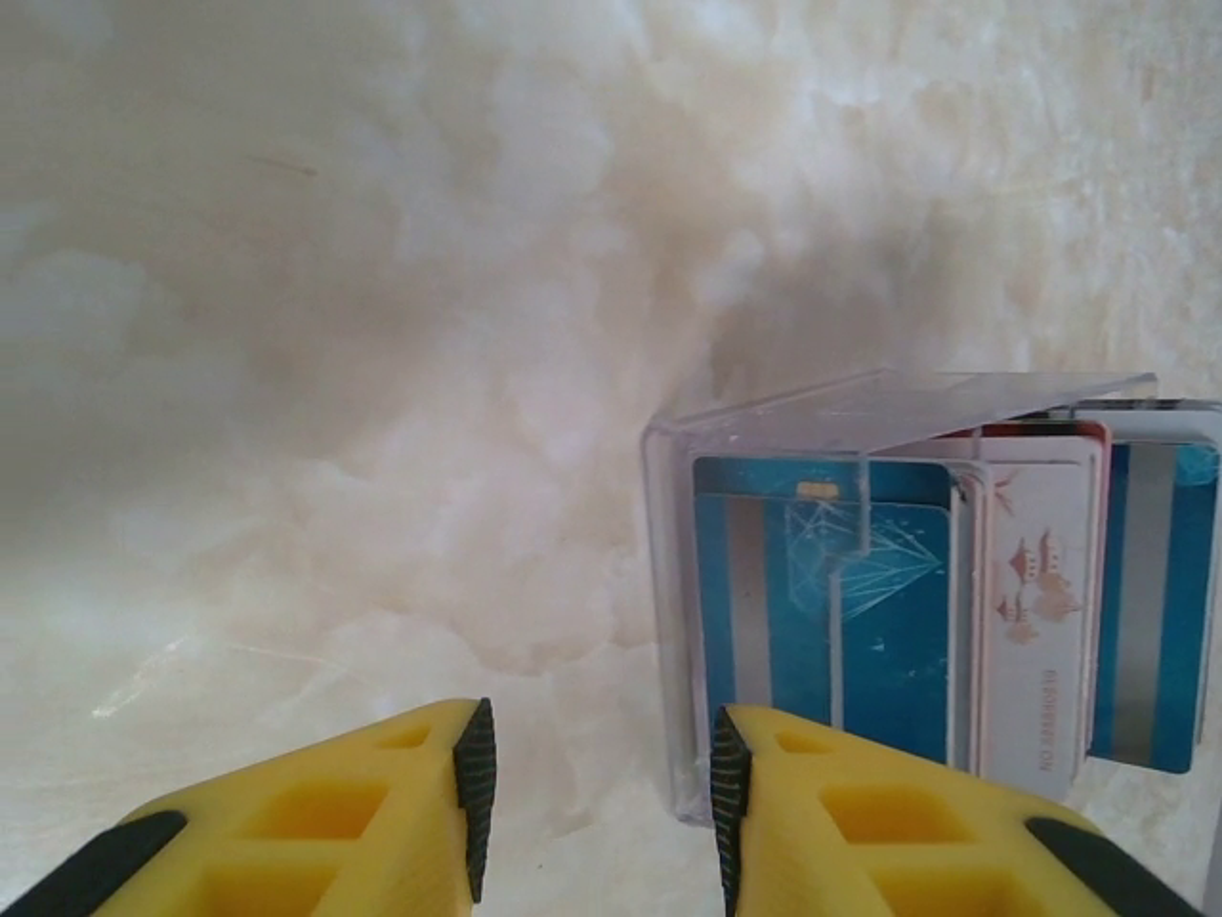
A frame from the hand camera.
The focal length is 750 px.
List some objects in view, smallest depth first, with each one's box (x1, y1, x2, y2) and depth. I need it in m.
1. blue plastic card: [693, 458, 953, 760]; 0.161 m
2. clear plastic box: [643, 371, 1157, 823]; 0.176 m
3. blue plastic card: [1090, 443, 1218, 774]; 0.179 m

